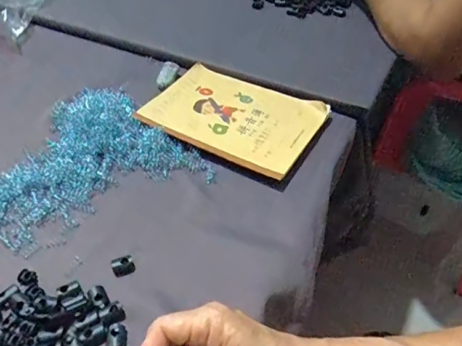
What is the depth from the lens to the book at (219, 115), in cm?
53.1
